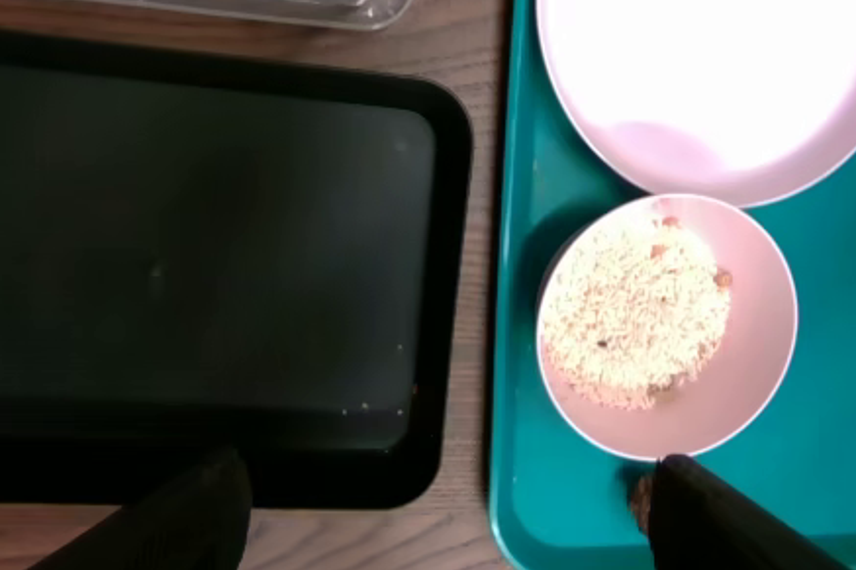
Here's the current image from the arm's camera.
Along the approach axis only, how far from the fingertips to the teal tray @ x=835, y=459? Roughly is fine. Use a full sentence.
Answer: Depth-wise, along the approach, the teal tray @ x=835, y=459 lies in front of the fingers by 0.20 m.
I need to center on the black tray @ x=147, y=226. Shift left or right? Use a full sentence.
Answer: Compared with the jaws, the black tray @ x=147, y=226 is off to the left.
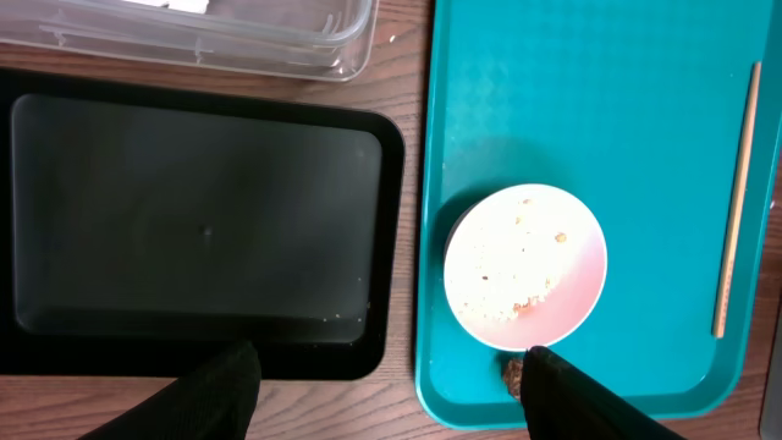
Along the approach axis only, how far from the fingertips to the black tray @ x=204, y=212? Roughly is fine. Use a full sentence.
Answer: Depth-wise, along the approach, the black tray @ x=204, y=212 lies in front of the fingers by 0.19 m.
I need to center on the black tray @ x=204, y=212. Shift left or right? Use a full sentence.
Answer: Compared with the jaws, the black tray @ x=204, y=212 is off to the left.
